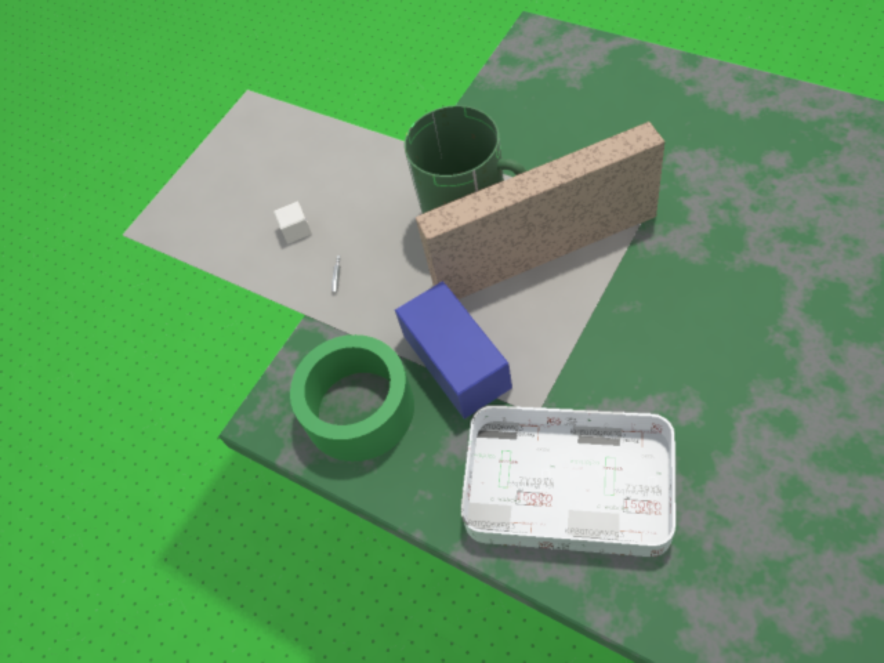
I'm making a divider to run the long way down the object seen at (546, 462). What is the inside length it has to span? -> 16.3 cm
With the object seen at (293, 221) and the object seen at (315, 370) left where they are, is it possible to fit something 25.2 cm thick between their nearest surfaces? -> no
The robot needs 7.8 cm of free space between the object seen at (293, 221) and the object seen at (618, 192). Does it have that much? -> yes
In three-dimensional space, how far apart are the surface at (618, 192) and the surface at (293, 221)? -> 32.3 cm
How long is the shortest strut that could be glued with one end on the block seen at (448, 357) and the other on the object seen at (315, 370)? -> 2.1 cm
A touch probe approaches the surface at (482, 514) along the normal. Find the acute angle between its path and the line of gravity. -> 0 deg
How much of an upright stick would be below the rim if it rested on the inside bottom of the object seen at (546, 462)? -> 2.7 cm
